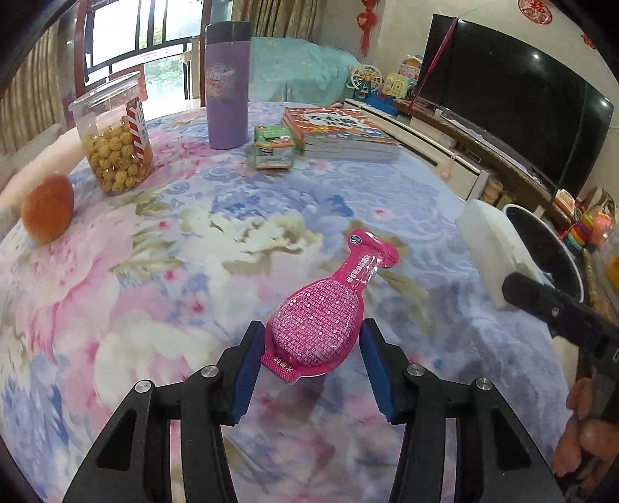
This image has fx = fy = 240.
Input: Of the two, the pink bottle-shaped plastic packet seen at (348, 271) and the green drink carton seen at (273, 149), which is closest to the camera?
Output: pink bottle-shaped plastic packet
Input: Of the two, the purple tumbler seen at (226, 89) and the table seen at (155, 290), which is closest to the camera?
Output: table
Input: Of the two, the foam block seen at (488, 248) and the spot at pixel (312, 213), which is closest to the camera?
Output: foam block seen at (488, 248)
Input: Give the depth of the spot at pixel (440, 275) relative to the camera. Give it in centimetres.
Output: 19.4
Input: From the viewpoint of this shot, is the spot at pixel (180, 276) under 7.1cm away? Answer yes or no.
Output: no
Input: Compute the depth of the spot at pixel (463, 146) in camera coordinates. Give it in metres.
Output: 1.048
